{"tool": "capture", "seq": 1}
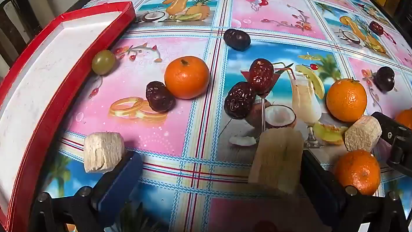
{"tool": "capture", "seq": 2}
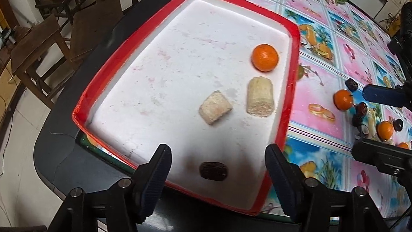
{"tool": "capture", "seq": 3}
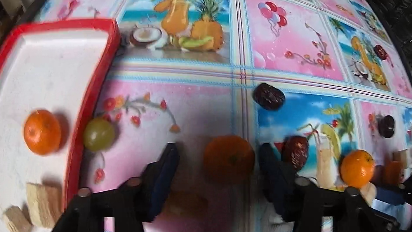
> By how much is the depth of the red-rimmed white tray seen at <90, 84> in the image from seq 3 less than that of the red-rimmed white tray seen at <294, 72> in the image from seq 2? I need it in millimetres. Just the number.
116
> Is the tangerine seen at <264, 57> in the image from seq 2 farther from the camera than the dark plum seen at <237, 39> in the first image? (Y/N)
Y
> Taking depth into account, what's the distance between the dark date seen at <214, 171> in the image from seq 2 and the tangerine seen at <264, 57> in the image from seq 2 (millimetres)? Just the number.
147
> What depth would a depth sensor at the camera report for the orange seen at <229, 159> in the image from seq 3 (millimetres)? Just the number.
105
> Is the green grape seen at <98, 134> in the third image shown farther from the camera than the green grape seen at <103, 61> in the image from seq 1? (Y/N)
N
